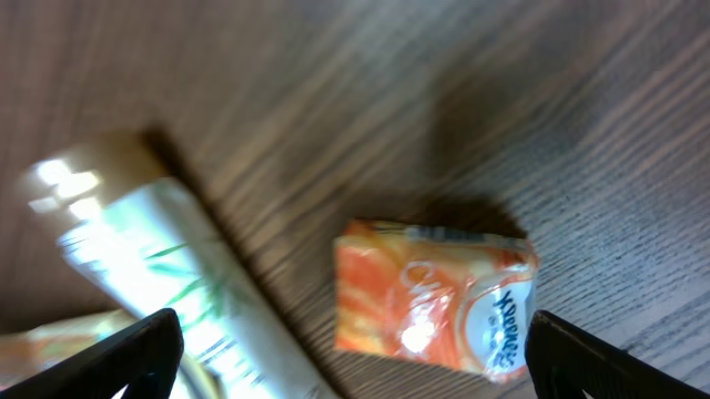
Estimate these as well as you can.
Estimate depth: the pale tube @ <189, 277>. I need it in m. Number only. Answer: 0.146
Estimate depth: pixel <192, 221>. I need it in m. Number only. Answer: 0.156
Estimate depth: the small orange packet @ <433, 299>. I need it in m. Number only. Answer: 0.131
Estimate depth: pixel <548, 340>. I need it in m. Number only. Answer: 0.085
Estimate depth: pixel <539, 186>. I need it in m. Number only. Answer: 0.140
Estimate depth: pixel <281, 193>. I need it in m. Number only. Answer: 0.167
